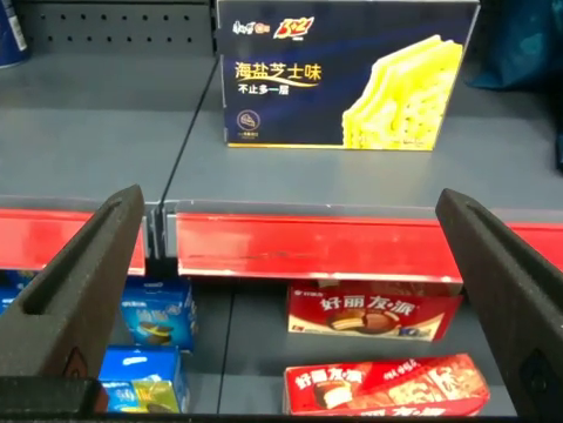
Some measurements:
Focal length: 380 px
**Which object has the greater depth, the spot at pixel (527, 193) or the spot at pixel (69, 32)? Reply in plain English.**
It's the spot at pixel (69, 32).

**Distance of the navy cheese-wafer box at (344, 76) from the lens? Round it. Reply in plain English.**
About 30 cm from the camera.

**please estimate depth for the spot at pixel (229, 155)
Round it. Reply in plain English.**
31 cm from the camera.

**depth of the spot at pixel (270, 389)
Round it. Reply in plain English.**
59 cm or so.

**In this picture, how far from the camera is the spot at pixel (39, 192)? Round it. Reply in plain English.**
Its depth is about 26 cm.

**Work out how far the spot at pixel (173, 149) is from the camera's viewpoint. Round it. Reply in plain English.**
That's 31 cm.

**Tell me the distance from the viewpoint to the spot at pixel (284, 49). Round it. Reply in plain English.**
Depth: 28 cm.

